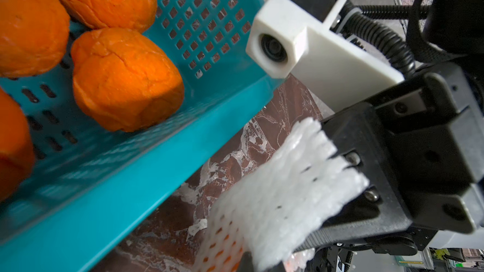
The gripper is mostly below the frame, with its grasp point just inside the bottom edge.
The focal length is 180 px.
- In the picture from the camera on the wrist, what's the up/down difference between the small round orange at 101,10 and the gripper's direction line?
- 4.5 inches up
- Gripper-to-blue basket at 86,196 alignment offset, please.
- 1.9 inches left, 2.2 inches up
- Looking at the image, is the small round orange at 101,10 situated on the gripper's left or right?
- left
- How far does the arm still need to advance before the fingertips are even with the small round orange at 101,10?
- about 3.6 inches
